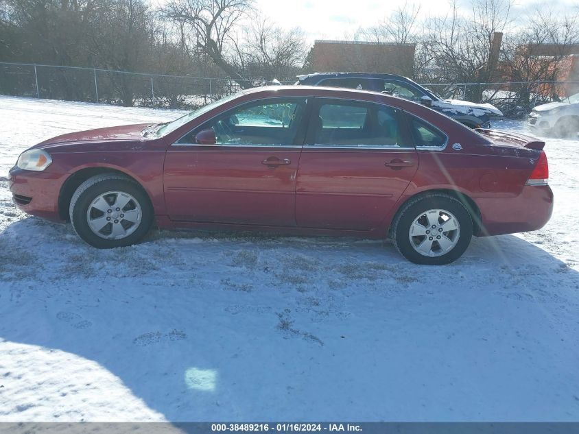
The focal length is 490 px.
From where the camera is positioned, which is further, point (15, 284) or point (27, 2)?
point (27, 2)

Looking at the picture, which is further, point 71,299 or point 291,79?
point 291,79

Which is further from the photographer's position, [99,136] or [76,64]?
[76,64]

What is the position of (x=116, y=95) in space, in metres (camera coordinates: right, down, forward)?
(-8.13, -5.70, 22.85)

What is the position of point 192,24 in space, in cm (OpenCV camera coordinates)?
(-585, -1161, 2933)

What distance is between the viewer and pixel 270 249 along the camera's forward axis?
4731mm

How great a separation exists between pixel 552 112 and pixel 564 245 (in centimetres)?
1193

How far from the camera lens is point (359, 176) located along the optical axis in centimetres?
433

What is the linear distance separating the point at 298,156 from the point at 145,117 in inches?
533

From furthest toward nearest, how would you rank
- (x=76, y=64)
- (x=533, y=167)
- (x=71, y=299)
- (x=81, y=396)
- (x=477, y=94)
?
(x=76, y=64), (x=477, y=94), (x=533, y=167), (x=71, y=299), (x=81, y=396)

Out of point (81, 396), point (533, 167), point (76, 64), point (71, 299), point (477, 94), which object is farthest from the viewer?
point (76, 64)

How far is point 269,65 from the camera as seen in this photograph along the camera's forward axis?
84.8 ft

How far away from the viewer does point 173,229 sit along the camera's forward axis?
4610 millimetres

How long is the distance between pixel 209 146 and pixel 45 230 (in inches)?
75.9

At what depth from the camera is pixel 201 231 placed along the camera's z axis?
15.4 ft

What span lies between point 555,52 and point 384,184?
66.3ft

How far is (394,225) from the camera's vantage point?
14.7 feet

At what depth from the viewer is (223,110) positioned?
453cm

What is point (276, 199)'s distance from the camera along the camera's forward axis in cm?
439

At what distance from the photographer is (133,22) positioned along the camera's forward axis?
24.4 meters

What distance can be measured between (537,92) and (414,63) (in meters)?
5.44

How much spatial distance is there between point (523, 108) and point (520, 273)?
18342 mm

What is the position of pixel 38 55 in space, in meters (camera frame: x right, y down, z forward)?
(-12.64, -8.16, 24.55)
